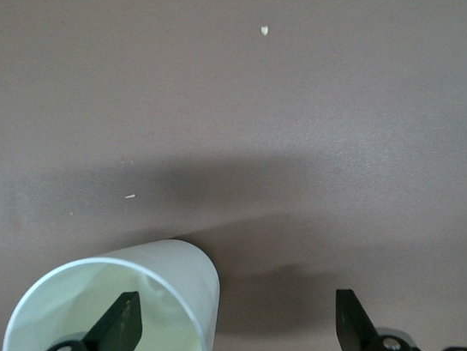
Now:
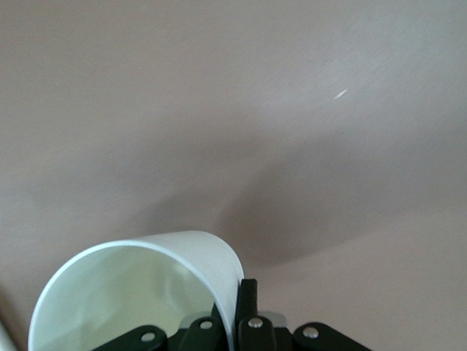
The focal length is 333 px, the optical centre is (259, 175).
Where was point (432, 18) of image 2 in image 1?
[241, 145]
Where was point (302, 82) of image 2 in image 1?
[94, 173]
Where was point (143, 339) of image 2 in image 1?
on the gripper
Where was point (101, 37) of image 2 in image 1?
out of view
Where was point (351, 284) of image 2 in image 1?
out of view
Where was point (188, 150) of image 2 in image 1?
out of view
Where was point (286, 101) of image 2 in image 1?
[73, 188]
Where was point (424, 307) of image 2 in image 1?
out of view
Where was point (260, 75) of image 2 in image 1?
[54, 154]
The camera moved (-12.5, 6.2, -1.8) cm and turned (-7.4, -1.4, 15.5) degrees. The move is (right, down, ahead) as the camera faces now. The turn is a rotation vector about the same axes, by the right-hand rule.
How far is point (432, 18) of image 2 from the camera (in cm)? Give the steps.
Same point in image 1: (241, 145)
Lens distortion: small
Corrected for the turn = (241, 145) rotated by (7.4, 1.4, -15.5) degrees = (235, 106)
Parallax in x = 235 − 432 = -197 px
Pixels from centre = 235 − 259 = -24 px
Depth = (focal length × move right − pixels from centre × move ahead) ÷ parallax = (333 × (-12.5) − (-24) × (-1.8)) ÷ (-197) = (-4162.5 − 43.2) ÷ (-197) = -4205.7 ÷ (-197) = 21.3 cm
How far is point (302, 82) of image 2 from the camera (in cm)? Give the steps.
Same point in image 1: (94, 173)
Lens distortion: small
Corrected for the turn = (94, 173) rotated by (7.4, 1.4, -15.5) degrees = (103, 173)
Parallax in x = 103 − 302 = -199 px
Pixels from centre = 103 − 259 = -156 px
Depth = (focal length × move right − pixels from centre × move ahead) ÷ parallax = (333 × (-12.5) − (-156) × (-1.8)) ÷ (-199) = (-4162.5 − 280.8) ÷ (-199) = -4443.3 ÷ (-199) = 22.3 cm
